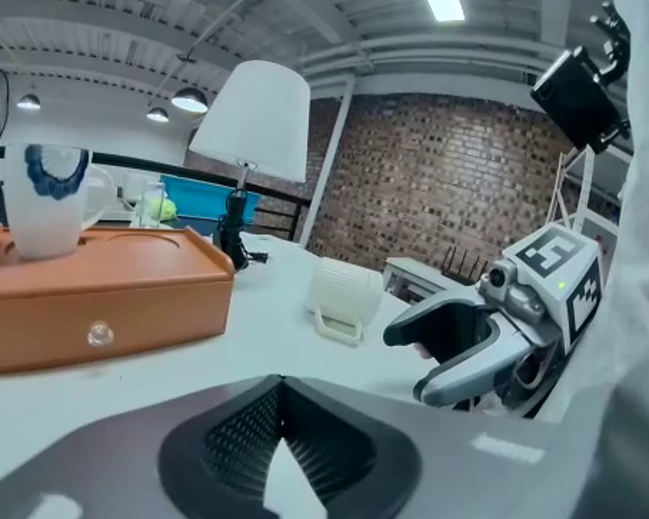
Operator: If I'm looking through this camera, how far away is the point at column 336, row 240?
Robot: Looks like 247.9 cm.
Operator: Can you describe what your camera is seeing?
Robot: A white table holds a white mug lying on its side, a lamp with a white shade and an orange-brown box with another mug on top, with a second gripper on the right and a brick wall behind.
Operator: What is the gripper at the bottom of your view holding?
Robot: Nothing
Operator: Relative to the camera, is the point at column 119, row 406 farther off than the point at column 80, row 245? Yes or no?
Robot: no
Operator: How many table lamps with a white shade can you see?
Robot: One
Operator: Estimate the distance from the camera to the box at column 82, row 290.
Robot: 8.7 cm.
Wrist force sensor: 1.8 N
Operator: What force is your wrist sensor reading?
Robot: 1.8 N
